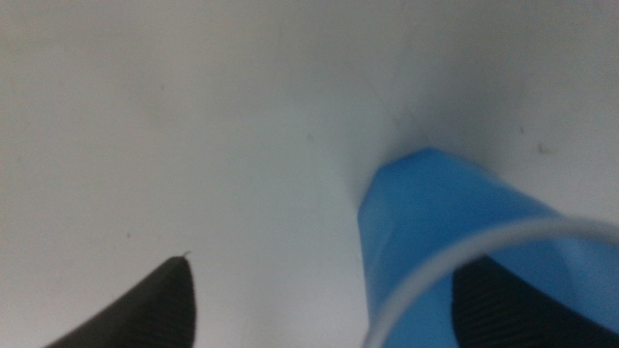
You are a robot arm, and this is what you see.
From the wrist camera, does the cup at (435, 213) show up left or right of the gripper? Format: JSON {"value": "right"}
Is the cup at (435, 213) beyond where the jaws end up after a 1.9 centimeters advance along their pointing direction? Format: JSON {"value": true}
Using the camera on my hand, how far up or down is the cup at (435, 213) from where I point in cm? Format: JSON Positive means up. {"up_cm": 0.4}
